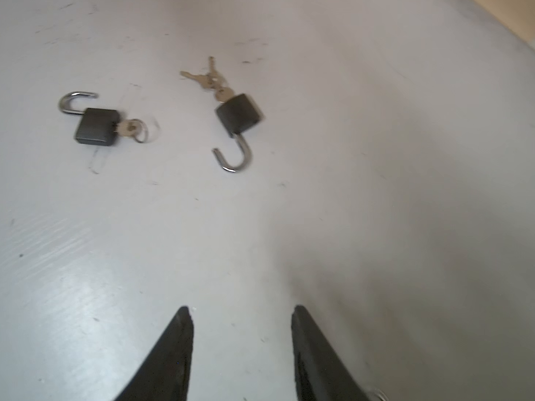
> Please give the horizontal and the vertical move that line up the jaws with the black padlock at [96, 132].
I'd say 12.4 cm left and 2.7 cm up.
> How much approach distance remains between the fingertips and the black padlock at [96, 132]?
About 14.6 cm.
